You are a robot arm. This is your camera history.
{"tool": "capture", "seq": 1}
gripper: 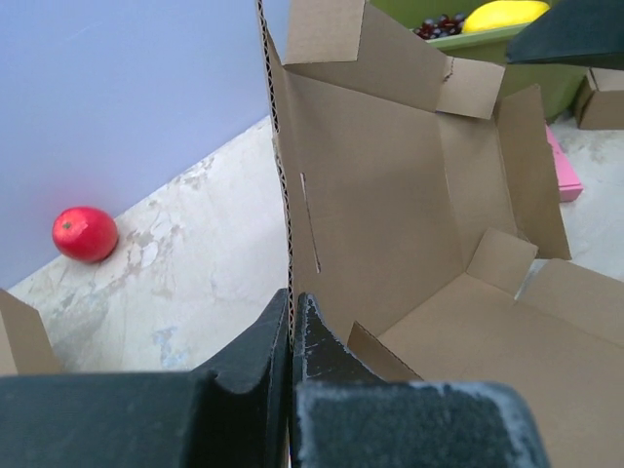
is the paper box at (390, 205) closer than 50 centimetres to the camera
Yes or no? yes
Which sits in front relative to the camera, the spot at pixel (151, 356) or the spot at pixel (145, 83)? The spot at pixel (151, 356).
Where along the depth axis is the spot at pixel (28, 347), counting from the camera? About 35.0 centimetres.
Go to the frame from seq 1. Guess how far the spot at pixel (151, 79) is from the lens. Somewhere near 52.4 centimetres.
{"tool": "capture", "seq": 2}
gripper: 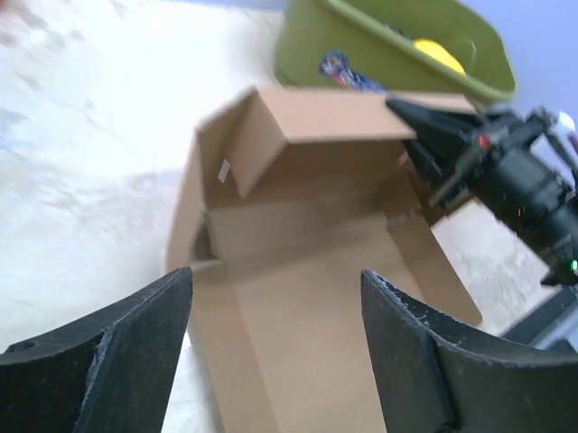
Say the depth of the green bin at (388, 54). Looks like 47.9 centimetres.
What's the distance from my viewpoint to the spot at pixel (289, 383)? Maybe 35.0 centimetres.
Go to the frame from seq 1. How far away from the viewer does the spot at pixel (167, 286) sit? 49.2 centimetres or so.
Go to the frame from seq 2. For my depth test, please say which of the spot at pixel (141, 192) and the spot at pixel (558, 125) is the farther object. It's the spot at pixel (141, 192).
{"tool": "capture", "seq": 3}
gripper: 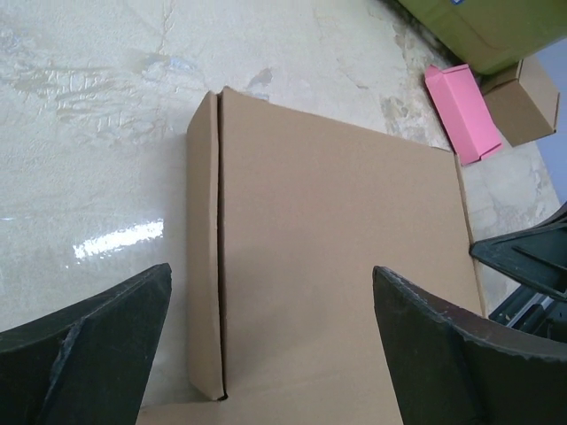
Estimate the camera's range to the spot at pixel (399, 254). Approximately 27.2 centimetres.
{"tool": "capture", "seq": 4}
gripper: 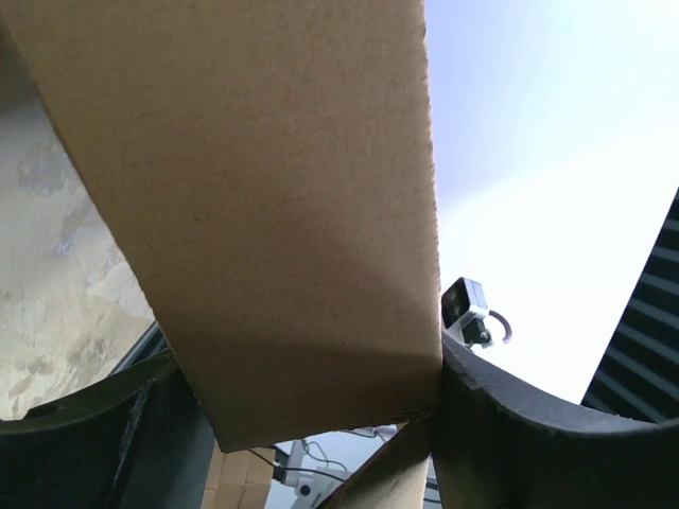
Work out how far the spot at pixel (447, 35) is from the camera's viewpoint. Roughly 77.8 centimetres from the viewpoint.
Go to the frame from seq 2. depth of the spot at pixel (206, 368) The depth is 32.8 centimetres.
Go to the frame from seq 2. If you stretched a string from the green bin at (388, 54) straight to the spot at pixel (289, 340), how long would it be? The distance is about 39.4 centimetres.
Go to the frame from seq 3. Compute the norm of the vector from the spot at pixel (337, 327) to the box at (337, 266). About 4.0 centimetres.
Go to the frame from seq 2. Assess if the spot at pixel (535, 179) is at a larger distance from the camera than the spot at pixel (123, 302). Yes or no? yes
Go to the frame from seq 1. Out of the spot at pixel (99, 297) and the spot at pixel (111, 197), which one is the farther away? I'd go with the spot at pixel (111, 197).
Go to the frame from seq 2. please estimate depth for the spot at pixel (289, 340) I'd estimate 37.1 centimetres.
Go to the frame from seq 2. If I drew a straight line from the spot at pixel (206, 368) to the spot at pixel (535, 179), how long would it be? The distance is about 32.4 centimetres.
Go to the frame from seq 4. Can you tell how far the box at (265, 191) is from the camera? That's 7.7 centimetres.
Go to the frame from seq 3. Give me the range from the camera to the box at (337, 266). About 23.4 centimetres.
